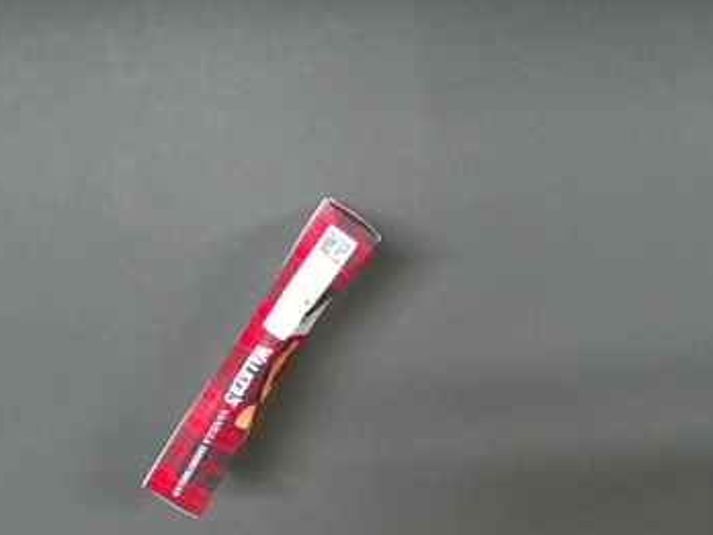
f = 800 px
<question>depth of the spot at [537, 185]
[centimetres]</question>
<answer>55.4 centimetres.</answer>
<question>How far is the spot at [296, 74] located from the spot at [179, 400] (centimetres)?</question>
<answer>24.2 centimetres.</answer>
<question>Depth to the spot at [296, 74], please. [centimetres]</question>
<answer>54.7 centimetres.</answer>
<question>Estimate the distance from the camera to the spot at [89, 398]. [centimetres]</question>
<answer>56.2 centimetres.</answer>
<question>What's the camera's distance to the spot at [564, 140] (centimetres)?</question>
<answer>55.2 centimetres.</answer>
